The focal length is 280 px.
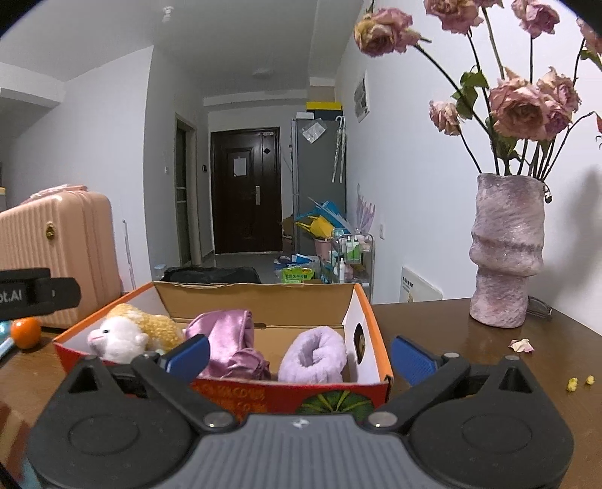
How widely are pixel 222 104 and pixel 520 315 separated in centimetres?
484.7

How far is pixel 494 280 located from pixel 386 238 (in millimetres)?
1334

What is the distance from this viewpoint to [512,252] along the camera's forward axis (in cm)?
32.6

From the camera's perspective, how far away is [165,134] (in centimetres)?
264.0

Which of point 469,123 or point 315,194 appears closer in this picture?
point 469,123

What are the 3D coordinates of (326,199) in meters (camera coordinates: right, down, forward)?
(0.261, -0.760, 2.888)

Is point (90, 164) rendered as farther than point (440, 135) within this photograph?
Yes

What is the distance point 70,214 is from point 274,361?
15.02 inches

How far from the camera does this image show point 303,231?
2860 mm

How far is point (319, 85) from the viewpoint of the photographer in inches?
121.15

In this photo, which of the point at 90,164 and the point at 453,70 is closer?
the point at 453,70

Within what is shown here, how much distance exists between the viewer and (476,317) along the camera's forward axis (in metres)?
0.401

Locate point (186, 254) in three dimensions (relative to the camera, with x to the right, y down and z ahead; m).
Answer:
(-1.608, -0.232, 3.656)

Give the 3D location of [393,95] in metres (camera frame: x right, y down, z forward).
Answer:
(0.510, -0.979, 1.275)

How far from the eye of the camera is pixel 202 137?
3.934 meters

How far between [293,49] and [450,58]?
8.694 feet

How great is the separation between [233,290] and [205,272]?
866 millimetres

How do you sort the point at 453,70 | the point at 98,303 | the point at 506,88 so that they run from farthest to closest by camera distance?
1. the point at 453,70
2. the point at 98,303
3. the point at 506,88

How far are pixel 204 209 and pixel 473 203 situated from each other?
4.130 metres

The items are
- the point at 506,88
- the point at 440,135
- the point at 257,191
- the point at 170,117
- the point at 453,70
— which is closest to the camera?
the point at 506,88

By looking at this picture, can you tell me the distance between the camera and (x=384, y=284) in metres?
1.716

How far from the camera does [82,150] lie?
6.863ft

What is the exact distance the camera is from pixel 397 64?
1.126m
